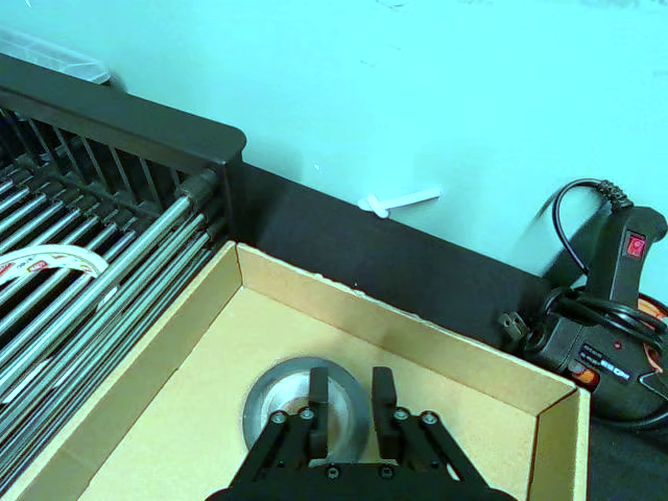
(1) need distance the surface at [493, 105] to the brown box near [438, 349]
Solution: 141 millimeters
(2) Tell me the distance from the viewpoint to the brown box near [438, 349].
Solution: 220 millimeters
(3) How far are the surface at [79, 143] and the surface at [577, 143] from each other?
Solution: 317 millimeters
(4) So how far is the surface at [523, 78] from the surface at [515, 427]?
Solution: 186 millimeters
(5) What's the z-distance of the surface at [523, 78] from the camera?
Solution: 217 millimeters
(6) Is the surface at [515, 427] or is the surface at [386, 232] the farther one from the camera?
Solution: the surface at [386, 232]
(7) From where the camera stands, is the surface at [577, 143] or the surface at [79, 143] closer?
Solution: the surface at [577, 143]
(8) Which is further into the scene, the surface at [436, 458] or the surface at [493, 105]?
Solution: the surface at [493, 105]
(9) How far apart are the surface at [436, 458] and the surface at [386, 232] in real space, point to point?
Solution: 188 millimeters
